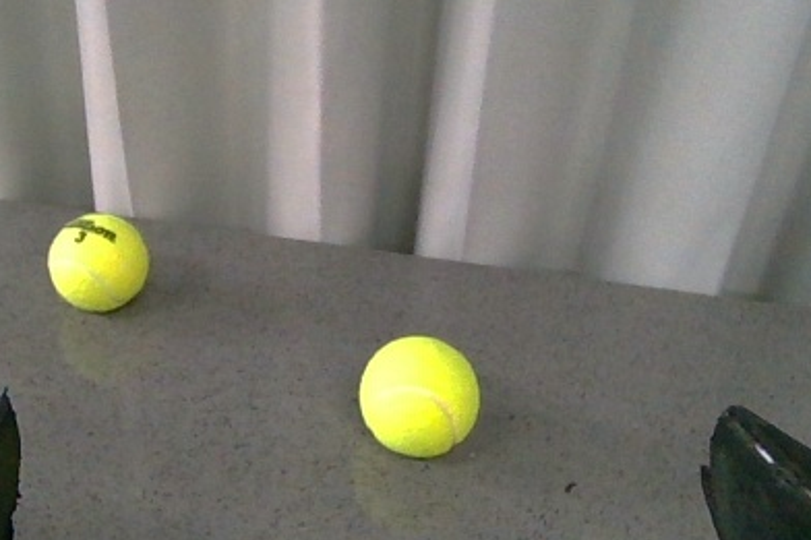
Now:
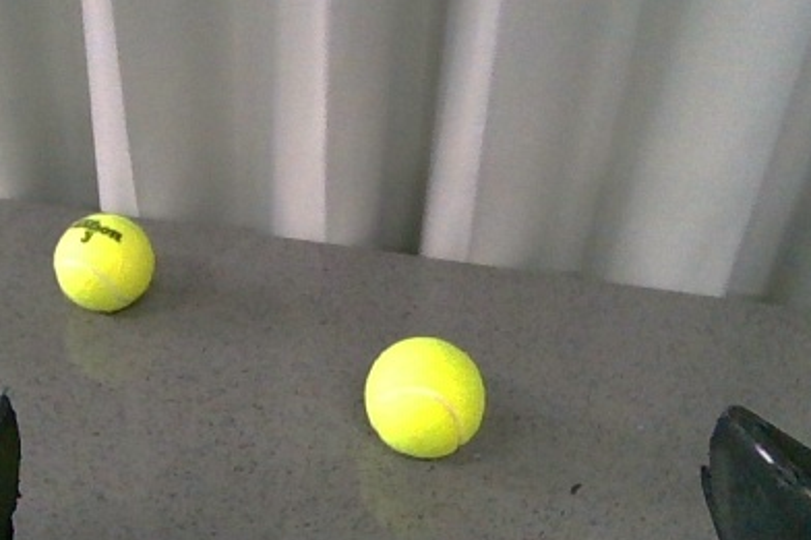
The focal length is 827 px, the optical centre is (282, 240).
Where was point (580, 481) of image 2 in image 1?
[574, 479]
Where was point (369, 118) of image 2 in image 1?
[363, 118]
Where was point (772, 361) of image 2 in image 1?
[766, 359]
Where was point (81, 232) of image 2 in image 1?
[75, 232]
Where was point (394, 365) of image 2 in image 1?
[388, 364]
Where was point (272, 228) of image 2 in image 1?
[266, 228]
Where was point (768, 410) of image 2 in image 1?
[763, 408]
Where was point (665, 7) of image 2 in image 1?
[658, 6]
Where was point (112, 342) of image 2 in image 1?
[107, 342]
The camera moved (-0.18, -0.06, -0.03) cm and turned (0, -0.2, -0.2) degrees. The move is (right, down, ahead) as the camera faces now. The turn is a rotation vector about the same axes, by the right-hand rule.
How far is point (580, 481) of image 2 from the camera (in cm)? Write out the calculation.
In image 1: (574, 479)
Lens distortion: small
Corrected for the turn = (574, 479) rotated by (0, 0.2, 0.2) degrees = (576, 480)
Parallax in x = 576 - 580 = -4 px, too small to triangulate
Depth ≈ 46.5 cm
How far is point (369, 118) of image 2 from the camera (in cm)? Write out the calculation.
In image 1: (363, 118)
Lens distortion: small
Corrected for the turn = (363, 118) rotated by (0, 0.2, 0.2) degrees = (366, 118)
Parallax in x = 366 - 369 = -3 px, too small to triangulate
Depth ≈ 63.1 cm
